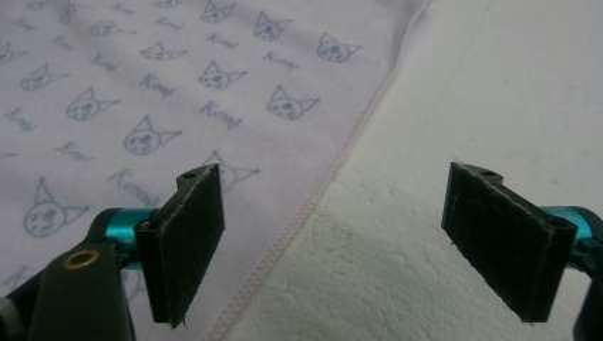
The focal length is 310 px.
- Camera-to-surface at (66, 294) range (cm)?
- ~5.1 centimeters.
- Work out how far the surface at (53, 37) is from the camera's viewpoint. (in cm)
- ~24.1 centimeters.
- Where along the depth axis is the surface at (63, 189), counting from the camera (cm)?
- ~15.5 centimeters.
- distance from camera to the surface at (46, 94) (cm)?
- ~20.0 centimeters.
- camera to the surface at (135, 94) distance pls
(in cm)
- ~19.5 centimeters.
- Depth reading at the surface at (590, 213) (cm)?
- ~7.4 centimeters.
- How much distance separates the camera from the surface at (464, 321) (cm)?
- ~11.1 centimeters.
